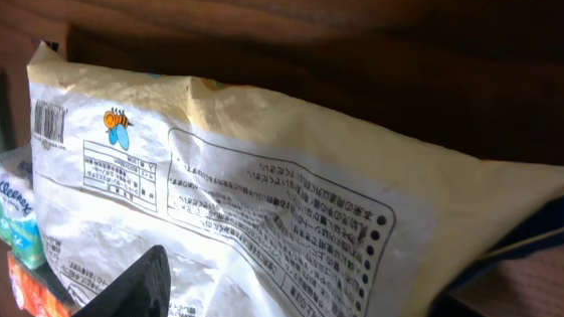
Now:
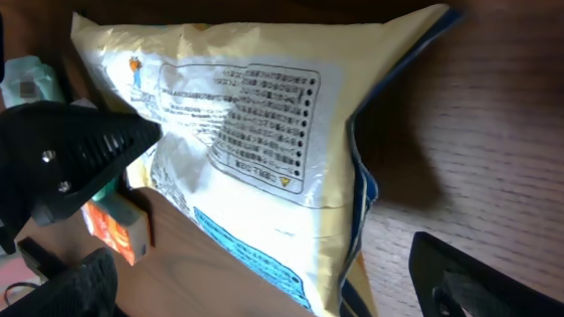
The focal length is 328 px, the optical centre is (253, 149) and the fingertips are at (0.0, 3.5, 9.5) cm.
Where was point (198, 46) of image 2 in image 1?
[215, 117]
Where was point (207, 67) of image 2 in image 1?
[235, 154]
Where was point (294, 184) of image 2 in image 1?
out of view
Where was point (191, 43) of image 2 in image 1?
[204, 110]
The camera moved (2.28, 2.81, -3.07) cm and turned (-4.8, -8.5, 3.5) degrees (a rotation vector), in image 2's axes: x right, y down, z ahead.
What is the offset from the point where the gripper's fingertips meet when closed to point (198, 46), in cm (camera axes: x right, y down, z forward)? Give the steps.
Same point in image 1: (215, 117)
Lens distortion: small
With the camera's turn undone = (215, 117) rotated by (4.8, 8.5, -3.5) degrees = (261, 90)
Parallax in x = 261 - 198 = 63 px
Pixels from centre = 261 - 253 = 8 px
Depth = (focal length · move right - pixels from centre · move ahead) / parallax = (328 · 2.28 - 8 · (-3.07)) / 63 = (747.84 - (-24.56)) / 63 = 772.4 / 63 = 12.3 cm
Right of the camera = (x - centre x) · depth / focal length = (198 - 253) · 12.3 / 328 = -2.1 cm
Down from the camera = (y - centre y) · depth / focal length = (46 - 149) · 12.3 / 328 = -3.9 cm
From the fingertips = (right, down, depth) - fingertips = (-2.1, -3.9, 12.3) - (0.0, 3.5, 9.5) = (-2.1, -7.4, 2.8) cm
Between the fingers? no
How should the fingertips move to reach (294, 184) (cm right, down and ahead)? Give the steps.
Same point in image 1: out of view, so can't triangulate
Depth by eye ≈ 9.6 cm
Right of the camera = (x - centre x) · depth / focal length = (294 - 253) · 9.6 / 328 = 1.2 cm
Down from the camera = (y - centre y) · depth / focal length = (184 - 149) · 9.6 / 328 = 1.0 cm
From the fingertips = (right, down, depth) - fingertips = (1.2, 1.0, 9.6) - (0.0, 3.5, 9.5) = (1.2, -2.5, 0.1) cm
Between the fingers? no
